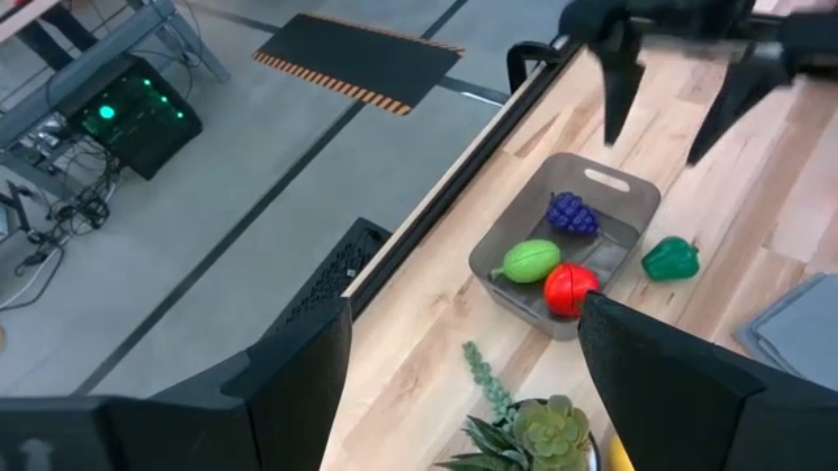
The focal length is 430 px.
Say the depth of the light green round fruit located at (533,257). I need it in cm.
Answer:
49.3 cm
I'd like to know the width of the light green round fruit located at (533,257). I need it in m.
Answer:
0.063 m
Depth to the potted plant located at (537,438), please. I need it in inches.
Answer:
14.5 in
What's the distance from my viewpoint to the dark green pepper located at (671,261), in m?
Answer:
0.454 m
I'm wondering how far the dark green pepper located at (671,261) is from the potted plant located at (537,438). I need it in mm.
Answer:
241 mm
